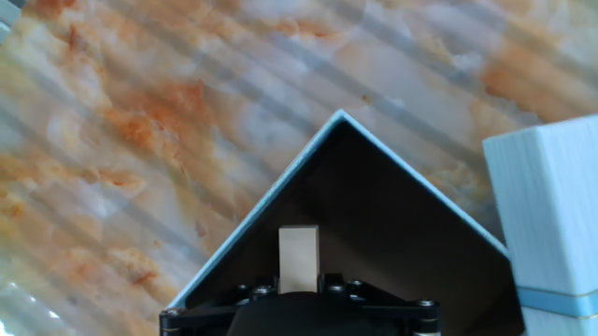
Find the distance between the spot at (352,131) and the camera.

278 millimeters

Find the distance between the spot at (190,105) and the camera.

302 millimeters

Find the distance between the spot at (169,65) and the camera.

305 millimeters

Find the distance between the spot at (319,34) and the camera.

286 millimeters

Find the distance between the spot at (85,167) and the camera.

316 millimeters

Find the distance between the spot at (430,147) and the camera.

274 millimeters

